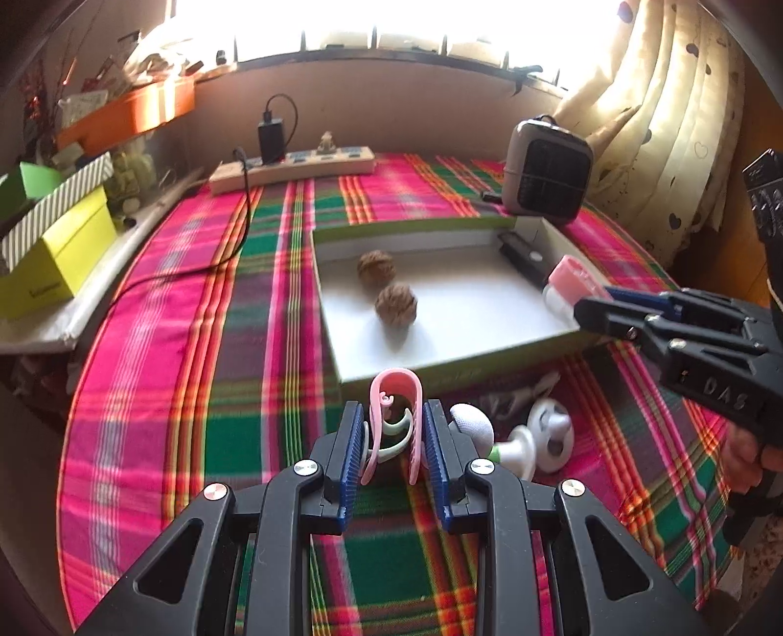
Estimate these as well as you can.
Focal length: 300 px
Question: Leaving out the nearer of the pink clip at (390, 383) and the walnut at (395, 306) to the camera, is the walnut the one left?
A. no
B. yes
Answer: B.

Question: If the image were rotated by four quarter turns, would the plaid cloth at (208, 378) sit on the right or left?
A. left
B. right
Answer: A.

